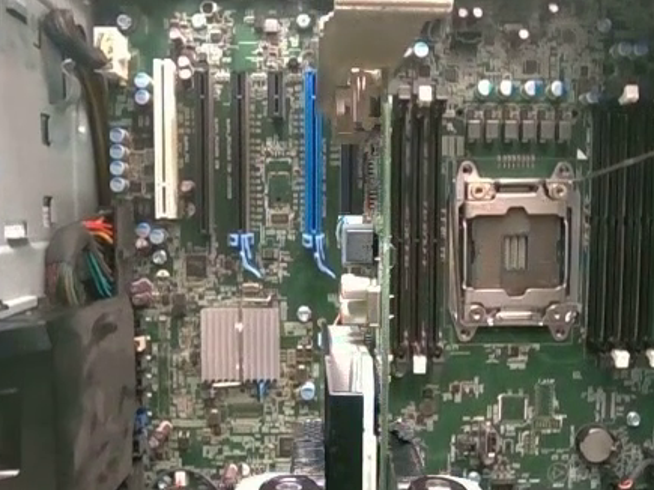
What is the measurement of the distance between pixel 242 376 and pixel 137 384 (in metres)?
0.061

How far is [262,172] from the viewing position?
0.337 metres

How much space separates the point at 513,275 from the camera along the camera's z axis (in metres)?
0.339

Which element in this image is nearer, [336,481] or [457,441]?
[336,481]

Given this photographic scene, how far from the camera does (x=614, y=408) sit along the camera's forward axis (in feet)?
1.139

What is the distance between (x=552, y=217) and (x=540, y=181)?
0.072 feet

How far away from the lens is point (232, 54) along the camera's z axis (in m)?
0.334

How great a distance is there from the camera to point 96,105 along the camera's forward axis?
0.323 m

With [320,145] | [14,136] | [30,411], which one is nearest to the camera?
[30,411]

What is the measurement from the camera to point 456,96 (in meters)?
0.336

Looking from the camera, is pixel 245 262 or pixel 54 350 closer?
pixel 54 350

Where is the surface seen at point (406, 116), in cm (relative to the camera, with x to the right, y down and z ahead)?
(4.4, -7.2, 33.2)

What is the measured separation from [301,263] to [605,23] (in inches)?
8.67

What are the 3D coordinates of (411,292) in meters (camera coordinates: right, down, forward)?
(0.048, 0.027, 0.337)

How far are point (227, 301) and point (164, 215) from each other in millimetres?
60

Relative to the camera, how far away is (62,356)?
0.233 metres

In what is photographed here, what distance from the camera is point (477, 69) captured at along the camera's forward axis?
0.336m

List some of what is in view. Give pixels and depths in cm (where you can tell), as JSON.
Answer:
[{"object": "CPU socket", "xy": [513, 250], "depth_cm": 33.9}, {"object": "gpu", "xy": [351, 399]}]
